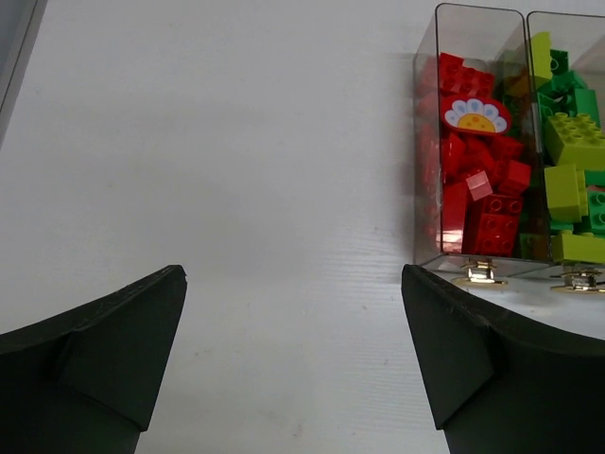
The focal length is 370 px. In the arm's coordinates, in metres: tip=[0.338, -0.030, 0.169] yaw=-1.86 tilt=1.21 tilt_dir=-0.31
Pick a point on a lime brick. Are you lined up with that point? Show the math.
Lime brick: pixel (584, 248)
Where the gripper would land if it went straight down: (289, 313)
Error right in the image: about 0.216 m
Error up in the image: about 0.039 m
Image right, in the arm's axes = (cos(yaw), sin(yaw)) = (cos(-1.86), sin(-1.86)) = (-0.285, -0.958)
Image up, in the arm's axes = (-sin(yaw), cos(yaw)) = (0.958, -0.285)
Move = error right * image right + error up * image up = 0.216 * (-0.285, -0.958) + 0.039 * (0.958, -0.285) = (-0.024, -0.218) m
Goal = tip + move = (0.338, -0.030) + (-0.024, -0.218) = (0.314, -0.248) m
Distance to move = sqrt((-0.024)^2 + (-0.218)^2) = 0.219 m
Lined up (within 0.02 m)? 0.219 >= 0.02, so no
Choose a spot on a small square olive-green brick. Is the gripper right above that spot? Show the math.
Small square olive-green brick: pixel (560, 177)
Where the gripper would land if it went straight down: (289, 313)
Error right in the image: about 0.199 m
Error up in the image: about 0.089 m
Image right, in the arm's axes = (cos(yaw), sin(yaw)) = (cos(-1.86), sin(-1.86)) = (-0.285, -0.958)
Image up, in the arm's axes = (-sin(yaw), cos(yaw)) = (0.958, -0.285)
Move = error right * image right + error up * image up = 0.199 * (-0.285, -0.958) + 0.089 * (0.958, -0.285) = (0.029, -0.216) m
Goal = tip + move = (0.338, -0.030) + (0.029, -0.216) = (0.367, -0.246) m
Distance to move = sqrt(0.029^2 + (-0.216)^2) = 0.218 m
Lined up (within 0.02 m)? 0.218 >= 0.02, so no
